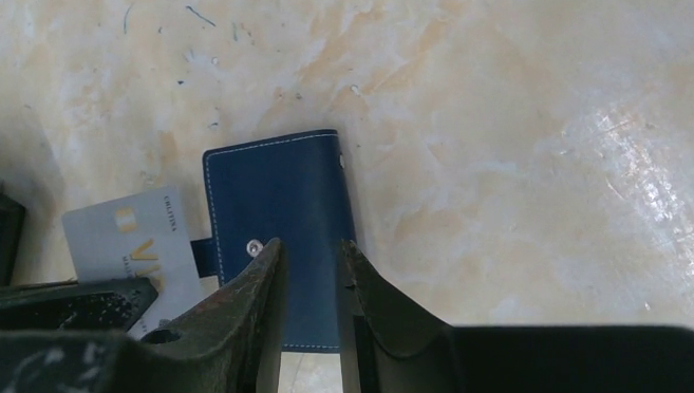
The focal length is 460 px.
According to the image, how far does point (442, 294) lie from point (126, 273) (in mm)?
148

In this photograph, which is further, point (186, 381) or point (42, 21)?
point (42, 21)

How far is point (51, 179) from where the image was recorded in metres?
0.297

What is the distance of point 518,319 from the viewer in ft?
0.670

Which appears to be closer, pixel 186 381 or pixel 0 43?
pixel 186 381

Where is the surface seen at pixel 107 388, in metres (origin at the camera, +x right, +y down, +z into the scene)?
(-0.018, 0.015, 0.034)

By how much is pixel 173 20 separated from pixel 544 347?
27.6cm

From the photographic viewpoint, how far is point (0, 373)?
0.031 metres

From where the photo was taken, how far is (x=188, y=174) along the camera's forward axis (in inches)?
10.20

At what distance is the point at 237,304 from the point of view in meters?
0.090

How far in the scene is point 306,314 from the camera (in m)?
0.219

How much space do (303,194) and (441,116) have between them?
7.3 centimetres

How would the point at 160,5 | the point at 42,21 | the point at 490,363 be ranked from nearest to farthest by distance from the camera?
the point at 490,363, the point at 160,5, the point at 42,21

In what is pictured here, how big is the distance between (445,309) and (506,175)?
67 millimetres

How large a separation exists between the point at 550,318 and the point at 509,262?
2.8 cm

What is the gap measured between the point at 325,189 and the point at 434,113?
0.061m

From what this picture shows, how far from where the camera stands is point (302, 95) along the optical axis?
233mm

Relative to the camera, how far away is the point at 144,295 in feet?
0.687

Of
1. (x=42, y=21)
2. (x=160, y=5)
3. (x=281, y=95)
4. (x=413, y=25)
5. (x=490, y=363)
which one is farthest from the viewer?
(x=42, y=21)

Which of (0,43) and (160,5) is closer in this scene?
(160,5)

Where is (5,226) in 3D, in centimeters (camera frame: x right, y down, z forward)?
(-21.3, 1.9, 27.3)

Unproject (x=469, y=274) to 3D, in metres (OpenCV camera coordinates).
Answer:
(0.055, 0.035, 0.210)

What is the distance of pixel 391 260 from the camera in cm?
22.2
